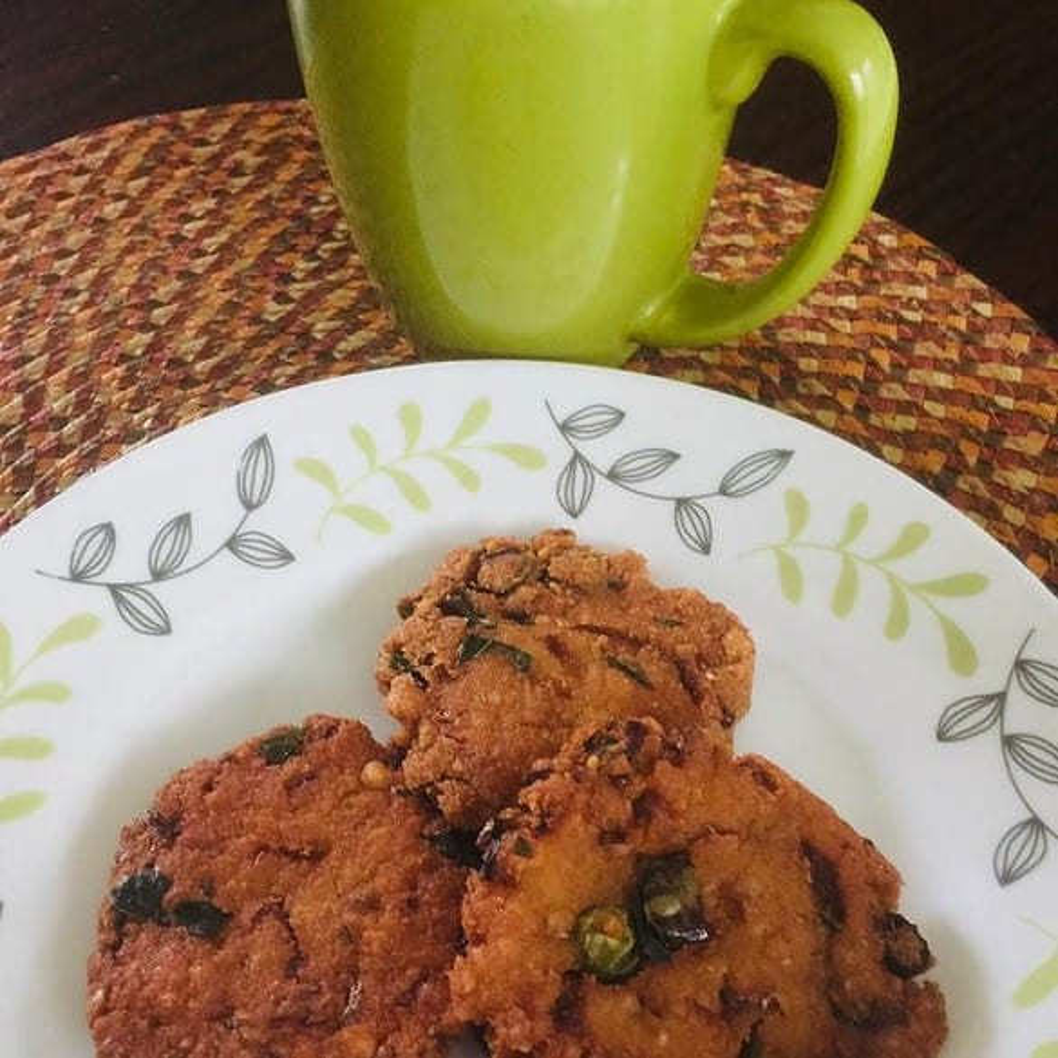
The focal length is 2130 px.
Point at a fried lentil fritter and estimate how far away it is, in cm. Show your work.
Location: (688, 916)
Edges: (471, 879), (930, 959)
Span in pixels = sqrt((930 - 471)^2 + (959 - 879)^2) = 466 px
Actual span: about 7.5 cm
Depth = focal length * actual span / span in pixels = 2130 * 7.5 / 466 = 34.3 cm
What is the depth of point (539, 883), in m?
0.339
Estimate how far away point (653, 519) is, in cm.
40.5
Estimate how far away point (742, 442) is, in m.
0.408
